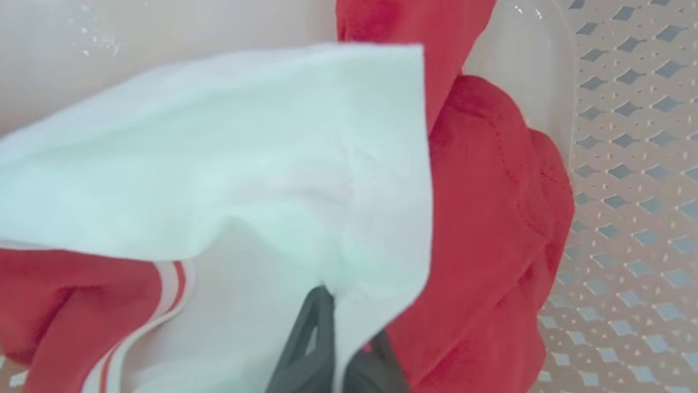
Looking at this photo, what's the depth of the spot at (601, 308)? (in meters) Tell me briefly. From the lens, the spot at (601, 308) is about 0.16 m away.
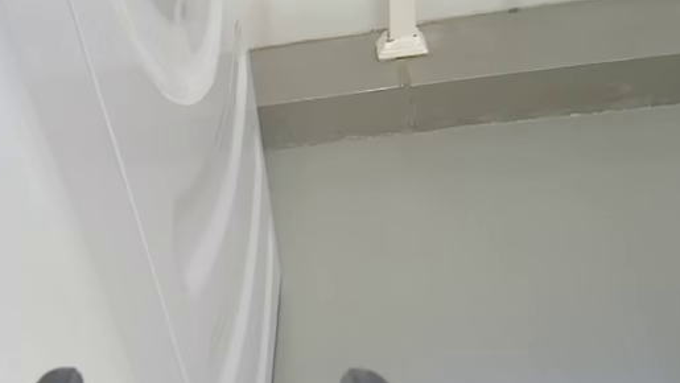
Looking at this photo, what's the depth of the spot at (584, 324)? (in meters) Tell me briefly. From the lens, the spot at (584, 324) is about 0.63 m away.
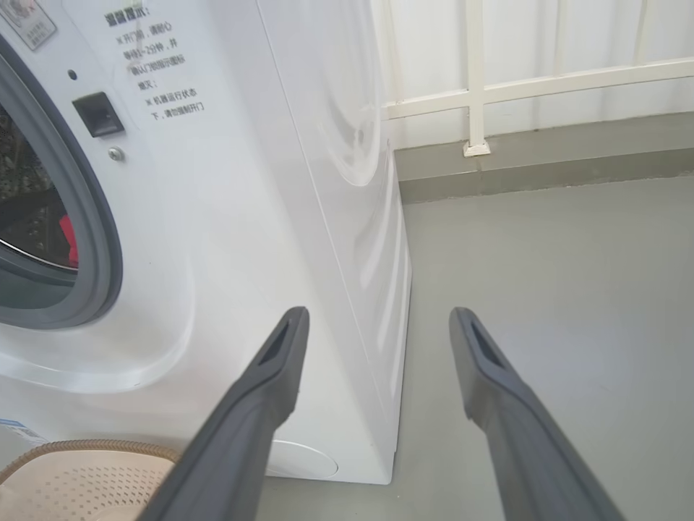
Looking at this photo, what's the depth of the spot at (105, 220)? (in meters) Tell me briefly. From the lens, the spot at (105, 220) is about 0.24 m away.
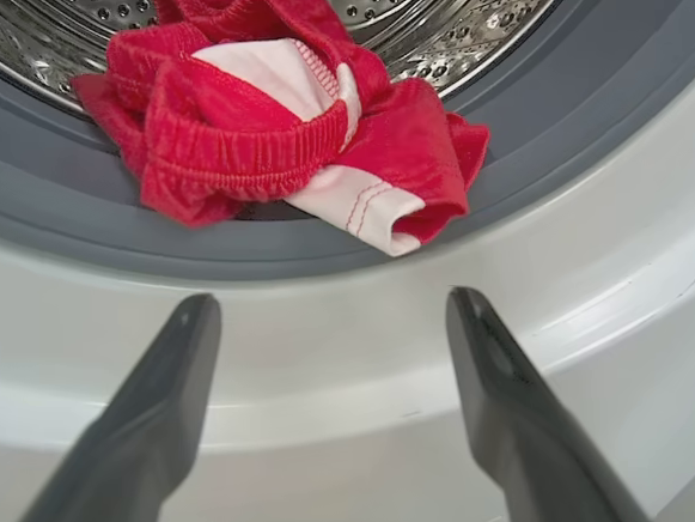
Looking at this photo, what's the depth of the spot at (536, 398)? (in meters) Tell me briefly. From the lens, the spot at (536, 398) is about 0.08 m away.
